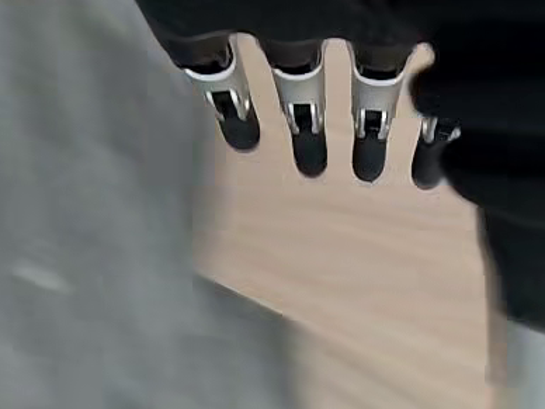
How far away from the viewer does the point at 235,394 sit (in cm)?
73.5

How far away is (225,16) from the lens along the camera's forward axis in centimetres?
8.3

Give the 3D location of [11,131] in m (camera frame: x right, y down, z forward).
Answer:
(-0.306, -0.081, 0.602)

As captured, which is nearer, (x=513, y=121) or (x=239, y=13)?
(x=513, y=121)

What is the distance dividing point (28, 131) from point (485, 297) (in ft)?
1.852

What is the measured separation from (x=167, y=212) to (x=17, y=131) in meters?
0.197

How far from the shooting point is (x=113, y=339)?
0.648 m

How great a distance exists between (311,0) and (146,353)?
26.61 inches

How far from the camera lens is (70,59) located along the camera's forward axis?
0.631 m

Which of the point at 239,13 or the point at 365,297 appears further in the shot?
the point at 365,297

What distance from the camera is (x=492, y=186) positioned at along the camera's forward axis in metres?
0.063

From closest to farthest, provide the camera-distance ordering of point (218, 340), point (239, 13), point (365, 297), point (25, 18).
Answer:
point (239, 13)
point (365, 297)
point (25, 18)
point (218, 340)

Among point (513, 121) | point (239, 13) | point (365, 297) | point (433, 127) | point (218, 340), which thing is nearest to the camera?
point (513, 121)

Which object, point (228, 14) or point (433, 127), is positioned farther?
point (433, 127)

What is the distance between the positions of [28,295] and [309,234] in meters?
0.367

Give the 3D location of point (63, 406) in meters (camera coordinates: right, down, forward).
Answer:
(-0.284, 0.279, 0.617)

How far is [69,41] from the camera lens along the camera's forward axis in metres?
0.631

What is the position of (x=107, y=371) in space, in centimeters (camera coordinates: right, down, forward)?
(-23.5, 24.1, 64.3)

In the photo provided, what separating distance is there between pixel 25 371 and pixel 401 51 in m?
0.653

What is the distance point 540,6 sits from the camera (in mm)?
49

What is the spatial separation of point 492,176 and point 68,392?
691 mm

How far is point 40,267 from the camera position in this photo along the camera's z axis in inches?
24.03

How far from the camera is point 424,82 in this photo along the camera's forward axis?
69mm
